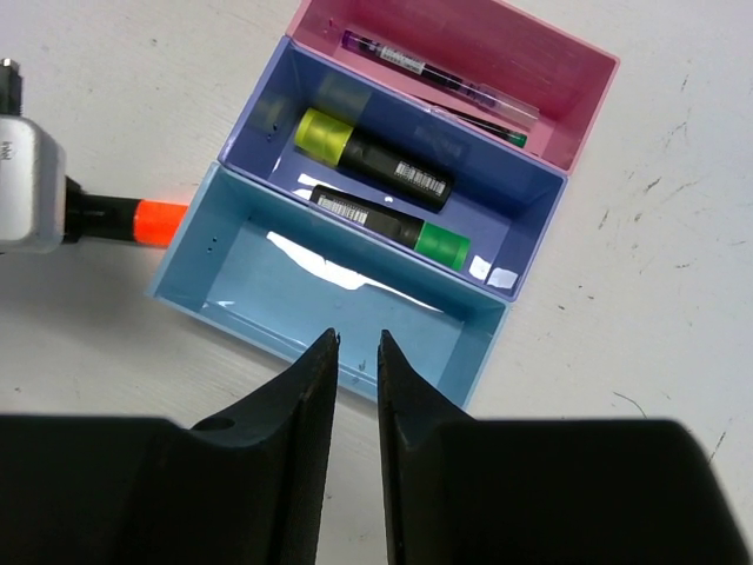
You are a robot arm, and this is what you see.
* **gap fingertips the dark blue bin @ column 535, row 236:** 14 centimetres
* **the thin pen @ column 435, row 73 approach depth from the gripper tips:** 22 centimetres
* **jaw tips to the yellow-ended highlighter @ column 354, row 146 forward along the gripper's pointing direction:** 17 centimetres
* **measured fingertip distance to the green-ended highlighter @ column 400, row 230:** 15 centimetres
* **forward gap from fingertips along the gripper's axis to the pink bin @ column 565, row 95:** 20 centimetres
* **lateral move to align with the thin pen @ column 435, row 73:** right 4 centimetres
